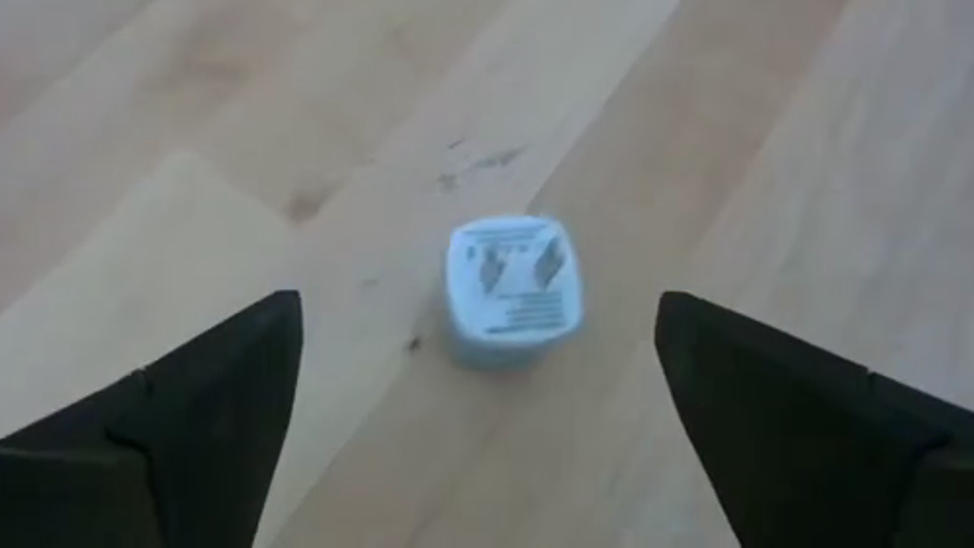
fingertips to the small light-blue cube seen at (511,292) (m):
0.032
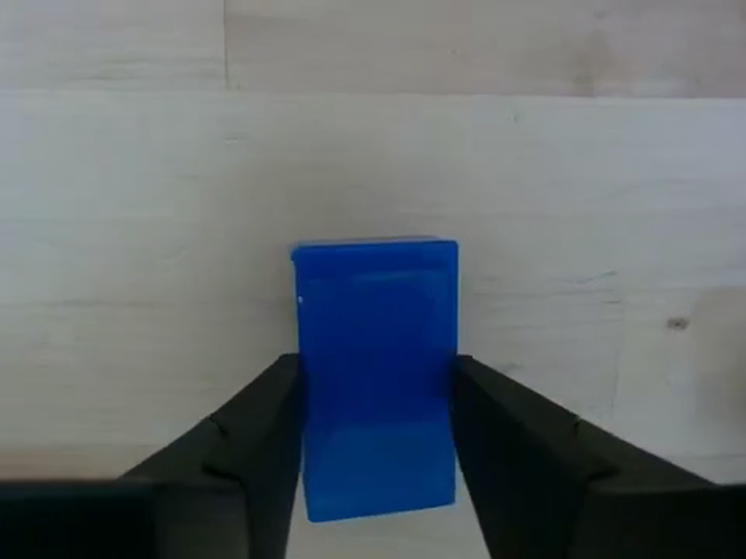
fingertips to the blue block seen at (376,373) (m):
0.004
